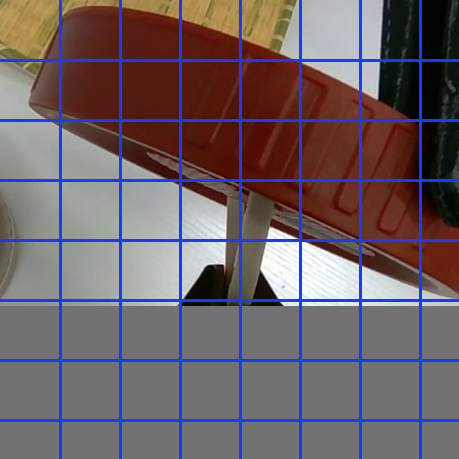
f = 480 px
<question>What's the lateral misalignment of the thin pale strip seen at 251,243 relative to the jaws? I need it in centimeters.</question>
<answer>0.4 cm right.</answer>
